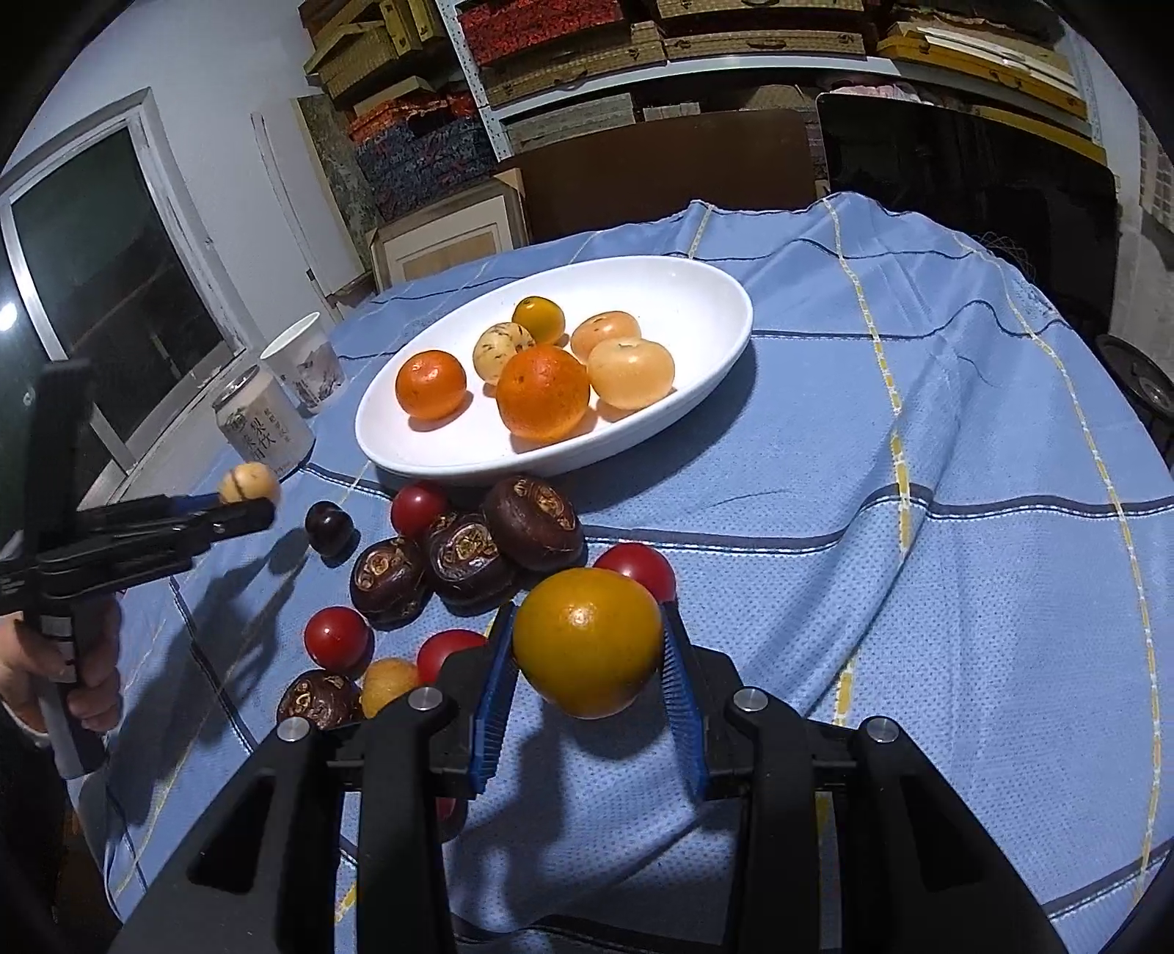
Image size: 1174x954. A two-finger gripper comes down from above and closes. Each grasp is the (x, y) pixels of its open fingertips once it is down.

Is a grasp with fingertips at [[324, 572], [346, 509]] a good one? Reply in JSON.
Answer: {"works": true}

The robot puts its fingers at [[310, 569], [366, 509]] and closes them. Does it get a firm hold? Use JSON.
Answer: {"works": true}

